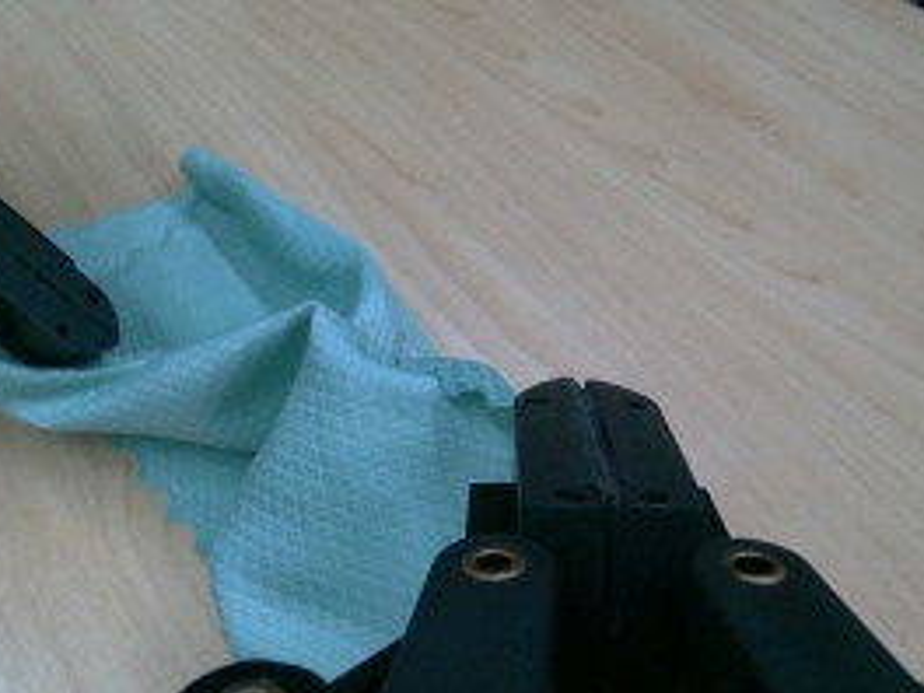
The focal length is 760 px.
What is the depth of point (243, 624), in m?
0.175
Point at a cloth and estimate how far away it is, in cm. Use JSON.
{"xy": [341, 386], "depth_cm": 17.0}
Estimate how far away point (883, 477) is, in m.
0.228
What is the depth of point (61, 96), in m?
0.287
